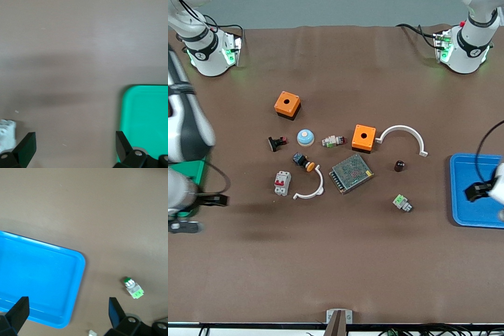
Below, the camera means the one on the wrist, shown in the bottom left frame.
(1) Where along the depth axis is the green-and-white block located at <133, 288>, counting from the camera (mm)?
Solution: Maybe 417 mm.
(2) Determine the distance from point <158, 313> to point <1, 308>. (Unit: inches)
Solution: About 20.7 in apart.
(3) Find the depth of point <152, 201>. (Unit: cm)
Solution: It's about 41.9 cm away.
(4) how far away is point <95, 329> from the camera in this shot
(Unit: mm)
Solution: Roughly 465 mm.
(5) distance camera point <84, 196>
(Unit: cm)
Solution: 42.3 cm, roughly.
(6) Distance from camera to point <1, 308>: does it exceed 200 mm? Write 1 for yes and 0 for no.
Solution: 1
